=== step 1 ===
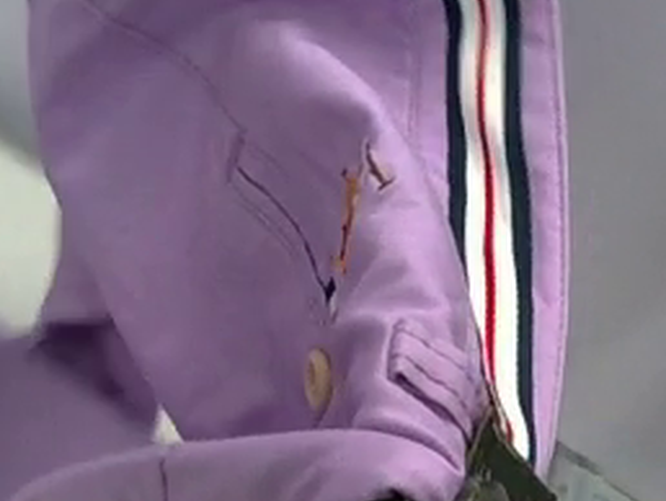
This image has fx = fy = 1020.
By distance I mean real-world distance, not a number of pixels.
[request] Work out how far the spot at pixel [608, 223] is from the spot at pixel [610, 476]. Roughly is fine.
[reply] ~10 inches
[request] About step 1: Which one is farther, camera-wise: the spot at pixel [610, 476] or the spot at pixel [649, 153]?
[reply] The spot at pixel [610, 476]
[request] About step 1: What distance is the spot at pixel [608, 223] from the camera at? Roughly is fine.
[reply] ~29 inches
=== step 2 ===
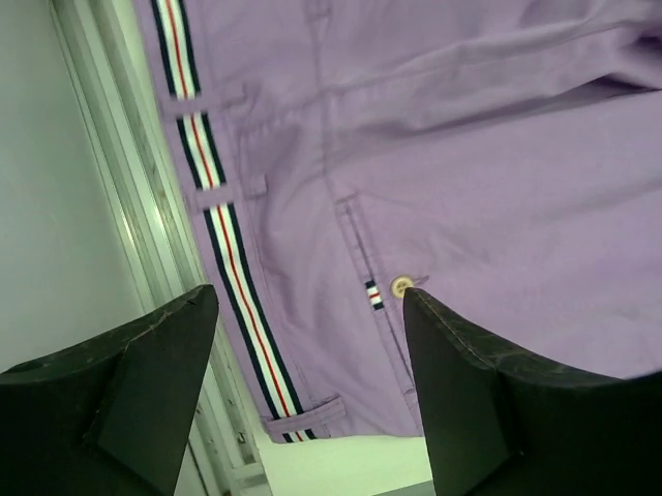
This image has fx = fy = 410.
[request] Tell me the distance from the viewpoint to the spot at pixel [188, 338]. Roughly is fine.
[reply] ~5 inches
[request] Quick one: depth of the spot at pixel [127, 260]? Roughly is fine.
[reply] ~11 inches
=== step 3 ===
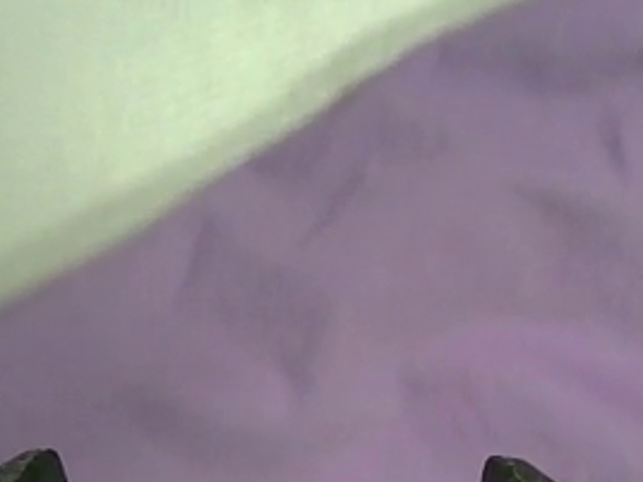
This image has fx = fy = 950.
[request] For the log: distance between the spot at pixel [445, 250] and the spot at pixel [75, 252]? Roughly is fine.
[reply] ~4 inches
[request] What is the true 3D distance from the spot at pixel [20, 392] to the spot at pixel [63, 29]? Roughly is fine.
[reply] ~3 inches
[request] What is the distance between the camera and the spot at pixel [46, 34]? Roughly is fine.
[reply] ~9 inches
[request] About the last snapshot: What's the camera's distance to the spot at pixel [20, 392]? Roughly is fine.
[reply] ~9 inches
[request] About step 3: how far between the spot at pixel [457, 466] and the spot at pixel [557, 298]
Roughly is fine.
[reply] ~2 inches
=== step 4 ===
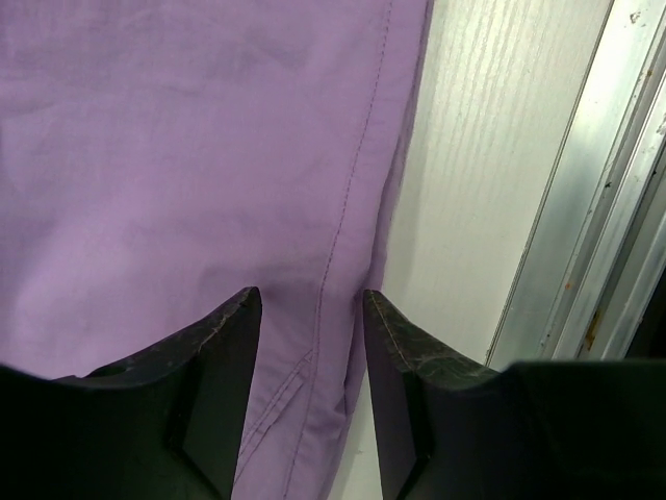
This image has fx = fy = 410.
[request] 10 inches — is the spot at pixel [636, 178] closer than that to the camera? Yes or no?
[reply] Yes
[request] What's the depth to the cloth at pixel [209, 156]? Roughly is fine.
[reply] ~6 inches
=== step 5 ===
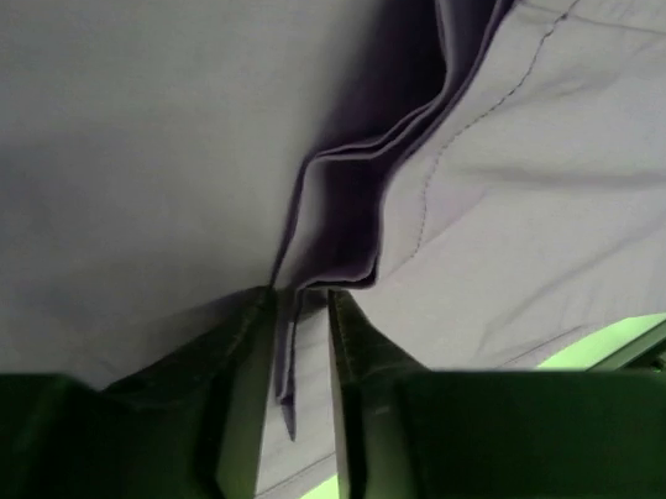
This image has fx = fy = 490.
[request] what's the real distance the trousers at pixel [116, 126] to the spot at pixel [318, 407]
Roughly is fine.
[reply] ~5 inches
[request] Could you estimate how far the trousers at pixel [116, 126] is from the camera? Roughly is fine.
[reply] ~3 inches
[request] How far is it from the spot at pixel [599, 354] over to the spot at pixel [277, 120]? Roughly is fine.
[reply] ~16 inches
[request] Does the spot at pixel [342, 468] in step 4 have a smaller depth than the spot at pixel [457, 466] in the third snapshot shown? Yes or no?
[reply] Yes
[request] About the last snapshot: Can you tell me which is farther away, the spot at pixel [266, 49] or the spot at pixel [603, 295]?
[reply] The spot at pixel [603, 295]
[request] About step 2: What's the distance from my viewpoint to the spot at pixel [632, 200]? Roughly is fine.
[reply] ~10 inches
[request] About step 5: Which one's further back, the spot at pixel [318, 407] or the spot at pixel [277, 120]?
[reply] The spot at pixel [318, 407]
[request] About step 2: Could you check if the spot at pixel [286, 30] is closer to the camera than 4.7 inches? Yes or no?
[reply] No
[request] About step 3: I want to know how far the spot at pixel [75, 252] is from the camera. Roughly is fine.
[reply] ~9 inches
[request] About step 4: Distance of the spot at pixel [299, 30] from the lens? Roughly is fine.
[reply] ~6 inches
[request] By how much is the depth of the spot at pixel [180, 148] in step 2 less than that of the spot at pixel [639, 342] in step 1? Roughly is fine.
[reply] 21 inches
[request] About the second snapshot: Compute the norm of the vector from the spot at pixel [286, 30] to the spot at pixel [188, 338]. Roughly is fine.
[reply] ~8 inches
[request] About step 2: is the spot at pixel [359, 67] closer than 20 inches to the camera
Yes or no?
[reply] Yes
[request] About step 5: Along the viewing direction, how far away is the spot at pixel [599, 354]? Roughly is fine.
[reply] ~16 inches
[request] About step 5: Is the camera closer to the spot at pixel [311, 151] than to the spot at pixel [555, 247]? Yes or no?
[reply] Yes
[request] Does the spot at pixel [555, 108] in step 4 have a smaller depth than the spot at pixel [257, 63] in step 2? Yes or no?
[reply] Yes
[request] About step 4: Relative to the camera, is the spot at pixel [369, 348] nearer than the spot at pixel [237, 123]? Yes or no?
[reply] Yes
